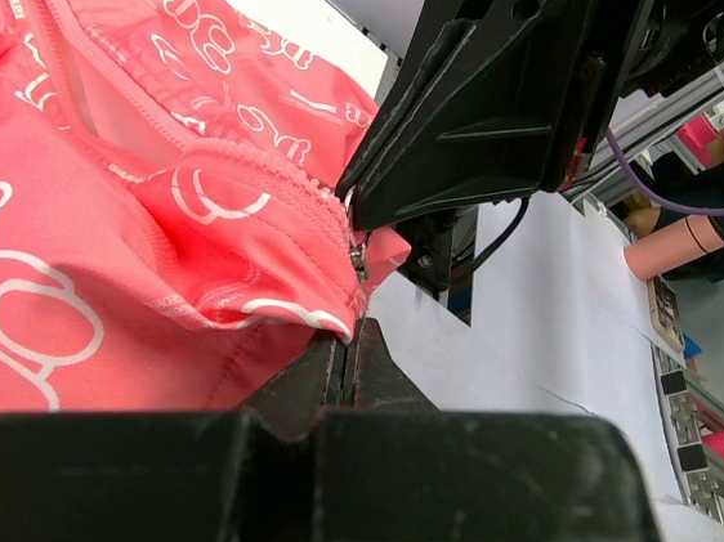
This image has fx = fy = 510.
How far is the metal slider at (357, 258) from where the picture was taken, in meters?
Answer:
0.138 meters
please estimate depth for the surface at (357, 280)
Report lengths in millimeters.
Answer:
133 millimeters
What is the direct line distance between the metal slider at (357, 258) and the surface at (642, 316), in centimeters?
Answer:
77.0 centimeters
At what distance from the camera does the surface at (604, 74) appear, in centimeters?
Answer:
17.1 centimeters
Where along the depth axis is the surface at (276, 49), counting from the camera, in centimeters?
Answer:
43.2 centimeters
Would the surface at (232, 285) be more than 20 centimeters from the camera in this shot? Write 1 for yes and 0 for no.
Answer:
0
